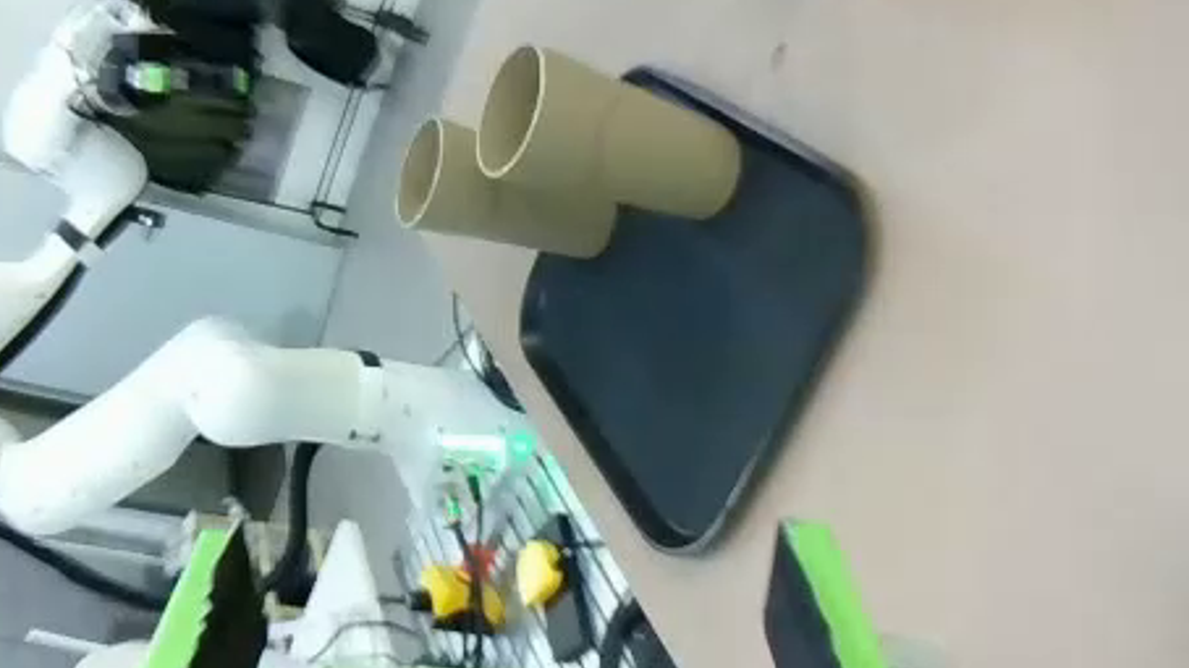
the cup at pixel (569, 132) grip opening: 70 mm
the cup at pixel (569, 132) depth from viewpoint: 541 mm
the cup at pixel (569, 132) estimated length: 170 mm
